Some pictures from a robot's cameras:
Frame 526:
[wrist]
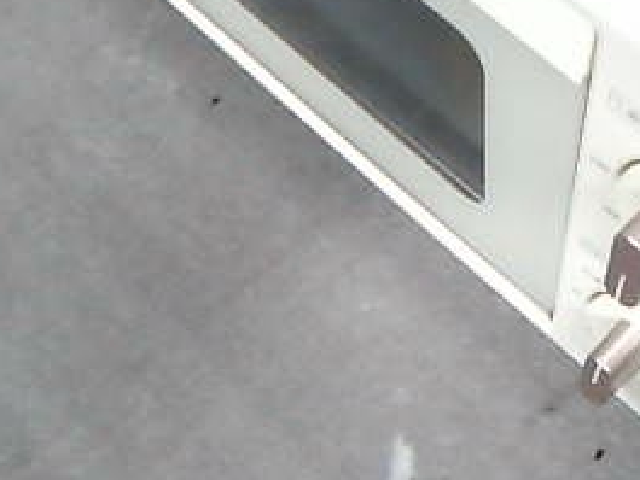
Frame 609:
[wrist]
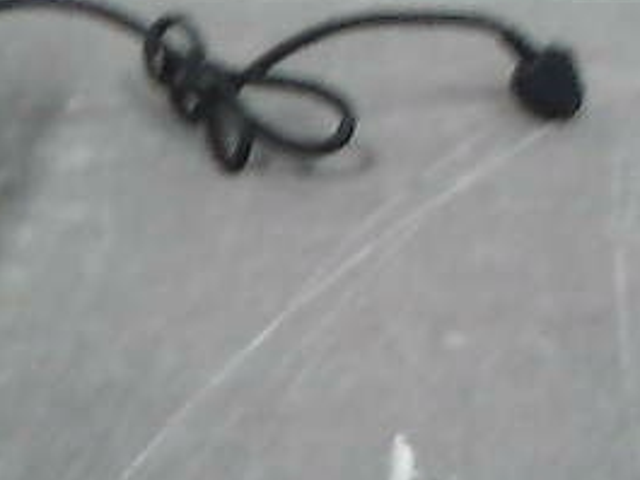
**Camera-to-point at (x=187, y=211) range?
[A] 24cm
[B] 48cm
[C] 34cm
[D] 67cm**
B

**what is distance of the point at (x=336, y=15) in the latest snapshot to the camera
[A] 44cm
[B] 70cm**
B

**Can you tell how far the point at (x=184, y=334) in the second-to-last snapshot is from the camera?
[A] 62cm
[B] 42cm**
B

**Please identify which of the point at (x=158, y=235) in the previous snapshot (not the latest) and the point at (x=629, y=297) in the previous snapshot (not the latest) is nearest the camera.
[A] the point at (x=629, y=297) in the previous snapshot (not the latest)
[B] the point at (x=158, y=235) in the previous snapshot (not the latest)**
A

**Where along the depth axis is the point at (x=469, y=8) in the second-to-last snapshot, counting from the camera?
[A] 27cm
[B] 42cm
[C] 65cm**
A

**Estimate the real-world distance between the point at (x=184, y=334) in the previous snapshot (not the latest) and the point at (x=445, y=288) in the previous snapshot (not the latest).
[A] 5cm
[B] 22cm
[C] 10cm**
C

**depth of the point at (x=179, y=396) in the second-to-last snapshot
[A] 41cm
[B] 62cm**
A

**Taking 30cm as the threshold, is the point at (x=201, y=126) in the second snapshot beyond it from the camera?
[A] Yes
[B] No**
A

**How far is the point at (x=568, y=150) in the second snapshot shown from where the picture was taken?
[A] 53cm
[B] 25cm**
A

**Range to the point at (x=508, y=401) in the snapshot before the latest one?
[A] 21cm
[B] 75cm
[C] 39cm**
C

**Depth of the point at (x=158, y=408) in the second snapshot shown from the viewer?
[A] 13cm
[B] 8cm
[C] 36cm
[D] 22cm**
C

